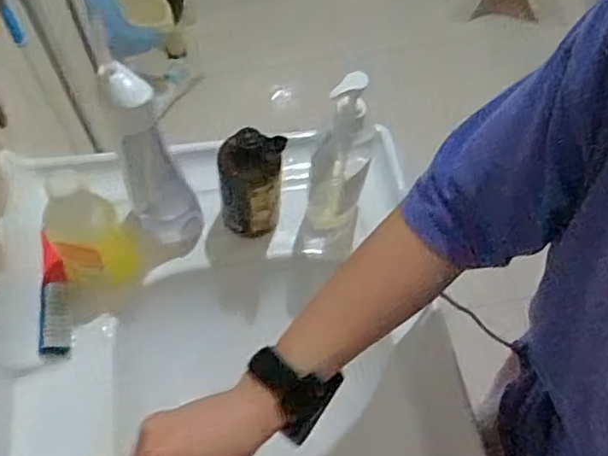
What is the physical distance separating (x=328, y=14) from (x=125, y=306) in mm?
1680

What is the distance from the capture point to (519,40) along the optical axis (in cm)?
203.6

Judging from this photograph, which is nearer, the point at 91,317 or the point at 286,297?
the point at 91,317

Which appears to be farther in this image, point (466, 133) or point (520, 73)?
point (520, 73)

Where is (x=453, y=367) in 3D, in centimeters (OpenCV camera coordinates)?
(22.3, 20.7, 90.6)

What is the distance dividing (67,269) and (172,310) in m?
0.117

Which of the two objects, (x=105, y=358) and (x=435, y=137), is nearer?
(x=105, y=358)

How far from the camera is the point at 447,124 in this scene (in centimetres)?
210.2

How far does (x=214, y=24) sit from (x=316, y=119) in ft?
1.489

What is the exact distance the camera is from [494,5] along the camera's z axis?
179.5cm

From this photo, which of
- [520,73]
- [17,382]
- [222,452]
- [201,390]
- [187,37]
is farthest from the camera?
[520,73]

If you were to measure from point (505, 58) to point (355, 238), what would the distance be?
161.8cm

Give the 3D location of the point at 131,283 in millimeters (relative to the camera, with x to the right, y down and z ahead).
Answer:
(-183, 58, 648)

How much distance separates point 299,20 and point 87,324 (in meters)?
1.659

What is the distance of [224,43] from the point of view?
1899 mm

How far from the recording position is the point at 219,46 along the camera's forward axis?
6.206 feet

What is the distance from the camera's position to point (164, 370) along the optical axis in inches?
25.88

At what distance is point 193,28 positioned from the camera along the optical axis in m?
1.862

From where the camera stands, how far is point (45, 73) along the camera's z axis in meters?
0.899

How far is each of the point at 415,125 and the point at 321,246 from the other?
1471 mm

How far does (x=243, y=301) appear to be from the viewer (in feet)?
2.259

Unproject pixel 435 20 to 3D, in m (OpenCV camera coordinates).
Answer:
(0.450, -0.713, 2.094)

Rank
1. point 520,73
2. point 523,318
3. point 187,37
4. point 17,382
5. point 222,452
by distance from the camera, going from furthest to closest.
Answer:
point 520,73 → point 187,37 → point 523,318 → point 17,382 → point 222,452
